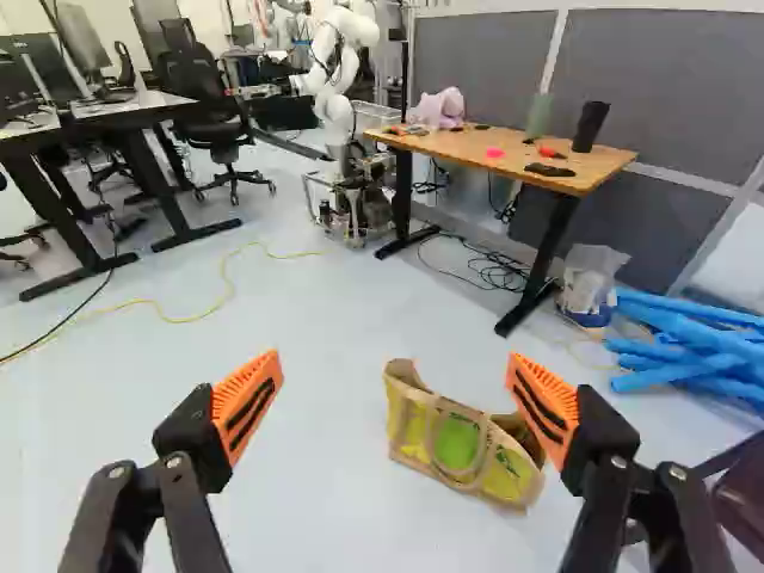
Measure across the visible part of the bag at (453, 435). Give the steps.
Real size ≈ 43.1 cm
Edges: (387, 402), (542, 479)
Size in pixels = √((542 - 387)² + (479 - 402)²) = 173 px
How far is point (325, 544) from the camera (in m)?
0.765
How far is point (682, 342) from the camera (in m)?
0.967
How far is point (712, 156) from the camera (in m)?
1.008
